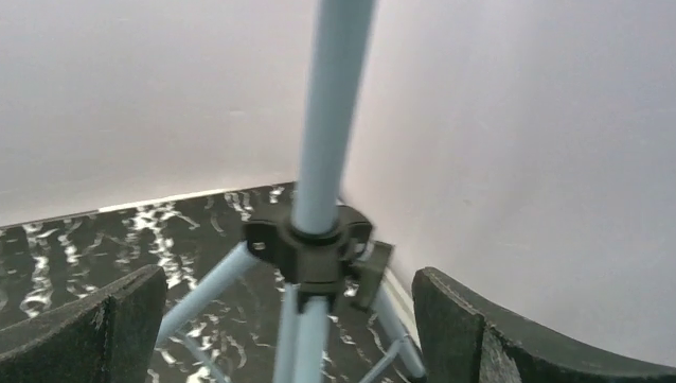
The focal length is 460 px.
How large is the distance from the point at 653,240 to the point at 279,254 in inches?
10.65

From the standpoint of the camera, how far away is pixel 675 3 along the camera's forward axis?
30.1cm

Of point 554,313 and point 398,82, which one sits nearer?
point 554,313

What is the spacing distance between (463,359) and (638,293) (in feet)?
1.01

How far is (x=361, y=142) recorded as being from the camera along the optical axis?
0.67 metres

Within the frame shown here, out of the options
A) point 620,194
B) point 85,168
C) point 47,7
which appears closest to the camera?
point 620,194

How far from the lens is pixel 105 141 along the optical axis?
57.5 centimetres

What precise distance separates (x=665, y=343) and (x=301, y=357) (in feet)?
0.92

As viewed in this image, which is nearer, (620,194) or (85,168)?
(620,194)

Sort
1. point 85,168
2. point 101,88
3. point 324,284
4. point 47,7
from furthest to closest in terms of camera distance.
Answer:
point 85,168, point 101,88, point 47,7, point 324,284

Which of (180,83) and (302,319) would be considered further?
(180,83)

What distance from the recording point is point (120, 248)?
0.56 m

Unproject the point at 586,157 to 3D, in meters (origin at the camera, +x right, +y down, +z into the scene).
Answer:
(0.190, -0.025, 0.364)

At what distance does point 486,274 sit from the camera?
0.47m

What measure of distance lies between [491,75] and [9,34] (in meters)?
0.49

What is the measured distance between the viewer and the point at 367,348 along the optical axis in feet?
1.64

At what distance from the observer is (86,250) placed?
1.777 feet

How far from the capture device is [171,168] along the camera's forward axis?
2.092ft

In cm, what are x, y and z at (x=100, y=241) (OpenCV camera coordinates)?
(-30.0, 6.3, 55.8)

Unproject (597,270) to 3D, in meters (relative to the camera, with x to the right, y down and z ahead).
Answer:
(0.202, 0.062, 0.366)

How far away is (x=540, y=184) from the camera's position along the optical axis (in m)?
0.40

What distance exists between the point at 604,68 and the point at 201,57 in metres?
0.44

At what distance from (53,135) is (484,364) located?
59.6 centimetres
